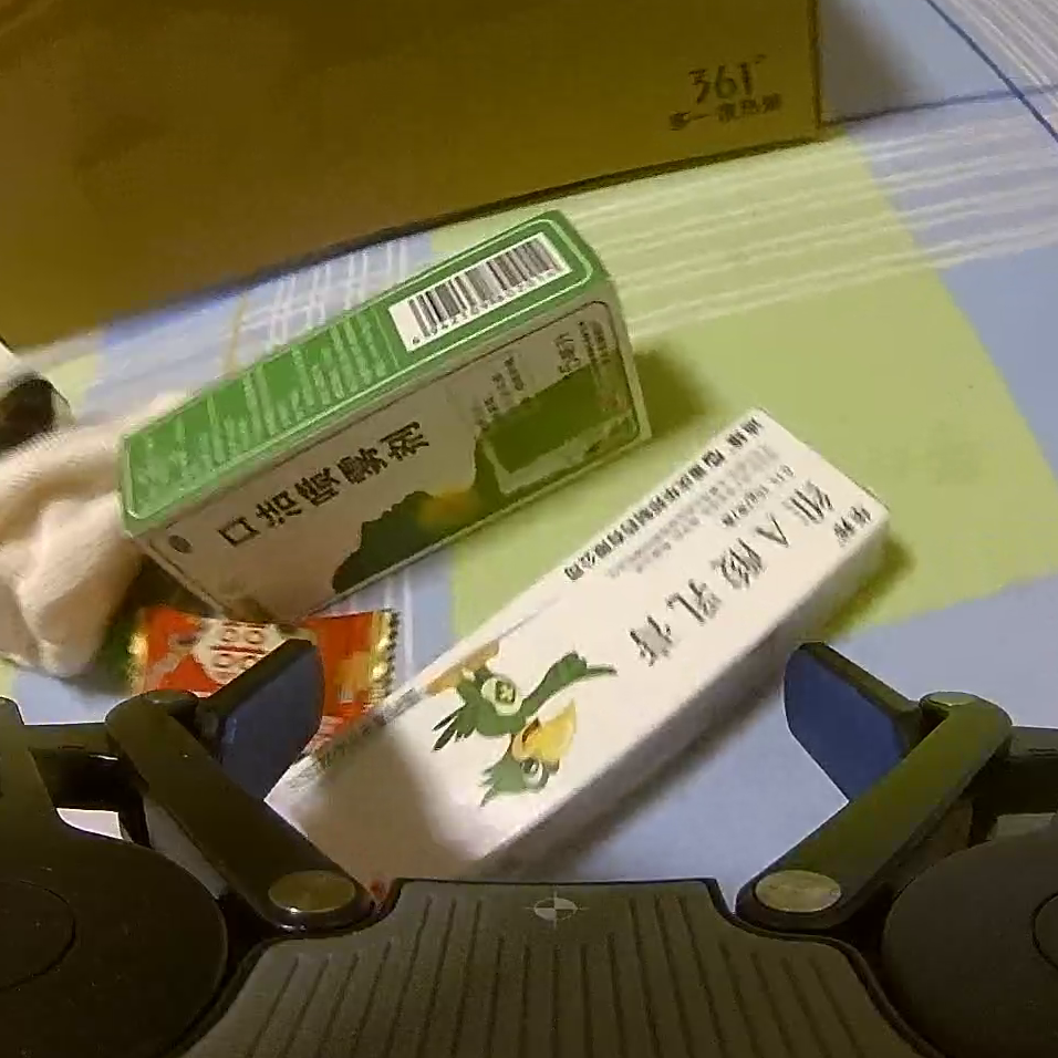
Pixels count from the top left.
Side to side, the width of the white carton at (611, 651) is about 4.2 centimeters.
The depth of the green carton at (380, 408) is 16.4 centimeters.
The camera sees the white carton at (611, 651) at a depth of 14.9 centimeters.
